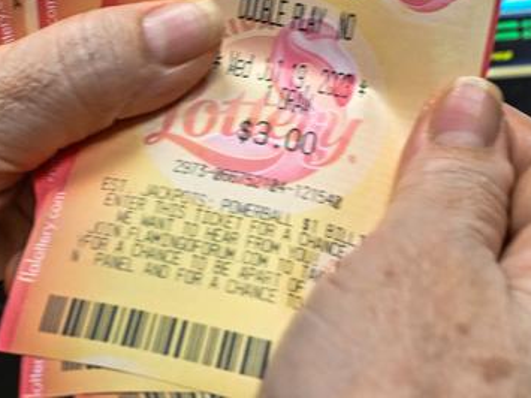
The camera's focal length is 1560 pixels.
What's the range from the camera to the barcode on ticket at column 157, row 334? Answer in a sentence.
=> The camera sees the barcode on ticket at column 157, row 334 at a depth of 322 millimetres.
